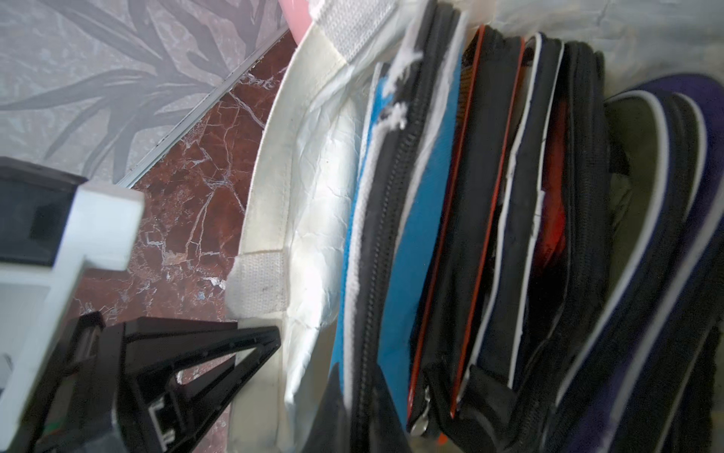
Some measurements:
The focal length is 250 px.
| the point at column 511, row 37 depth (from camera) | 17 cm |
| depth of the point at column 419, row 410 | 13 cm |
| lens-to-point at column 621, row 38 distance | 15 cm |
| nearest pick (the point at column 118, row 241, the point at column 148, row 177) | The point at column 118, row 241 |
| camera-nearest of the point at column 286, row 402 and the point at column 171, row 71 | The point at column 286, row 402 |
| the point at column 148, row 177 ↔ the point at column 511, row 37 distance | 47 cm |
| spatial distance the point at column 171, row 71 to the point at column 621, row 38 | 53 cm |
